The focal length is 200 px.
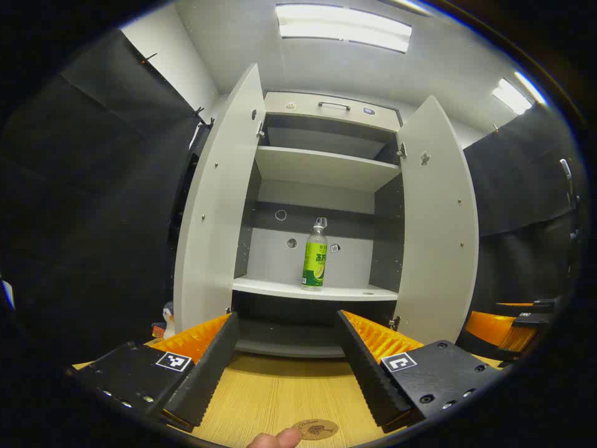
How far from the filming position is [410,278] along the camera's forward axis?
42.5 centimetres

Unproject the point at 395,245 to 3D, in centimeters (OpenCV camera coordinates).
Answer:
(29.5, 7.3, 55.2)

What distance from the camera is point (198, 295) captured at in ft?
0.801

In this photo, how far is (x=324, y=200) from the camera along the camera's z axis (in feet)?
2.483

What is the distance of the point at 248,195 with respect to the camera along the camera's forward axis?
0.573 meters

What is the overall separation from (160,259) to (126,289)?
0.256 m

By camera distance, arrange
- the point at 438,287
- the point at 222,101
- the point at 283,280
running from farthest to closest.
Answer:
the point at 222,101 → the point at 283,280 → the point at 438,287

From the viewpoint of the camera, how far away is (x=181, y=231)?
211 mm

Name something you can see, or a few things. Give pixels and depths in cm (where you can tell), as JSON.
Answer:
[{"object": "bottle", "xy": [314, 258], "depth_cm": 50.8}, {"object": "light wooden worktop", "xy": [277, 392]}, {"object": "tall pale cabinet", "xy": [320, 155], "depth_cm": 55.4}]

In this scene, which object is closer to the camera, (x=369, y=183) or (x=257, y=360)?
(x=257, y=360)

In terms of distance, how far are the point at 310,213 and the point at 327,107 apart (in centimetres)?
44.7

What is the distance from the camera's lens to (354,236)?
74.2cm

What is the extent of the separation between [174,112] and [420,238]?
1.235m

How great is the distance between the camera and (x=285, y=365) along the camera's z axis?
0.469 meters

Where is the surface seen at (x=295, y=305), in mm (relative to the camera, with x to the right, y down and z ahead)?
(-10, 331, 660)

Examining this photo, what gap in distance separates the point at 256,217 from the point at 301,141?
37.5 cm

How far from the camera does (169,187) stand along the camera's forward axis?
2.727 feet

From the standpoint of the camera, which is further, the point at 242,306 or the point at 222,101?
the point at 222,101
